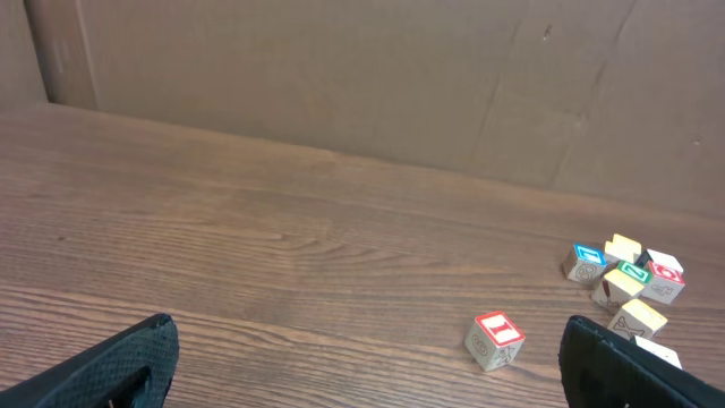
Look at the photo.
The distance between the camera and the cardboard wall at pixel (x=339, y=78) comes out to 57.1 centimetres.
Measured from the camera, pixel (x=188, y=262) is 34.0 centimetres away.
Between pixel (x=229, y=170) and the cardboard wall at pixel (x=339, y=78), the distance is 21.9 centimetres.
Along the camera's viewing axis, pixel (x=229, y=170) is 50.4 centimetres out.
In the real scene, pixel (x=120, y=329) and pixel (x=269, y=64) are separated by 43.3 centimetres, point to point.
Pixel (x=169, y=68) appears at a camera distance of 58.6 centimetres.
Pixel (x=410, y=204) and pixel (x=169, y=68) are 44.3 centimetres apart.
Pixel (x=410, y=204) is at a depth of 50.3 centimetres.
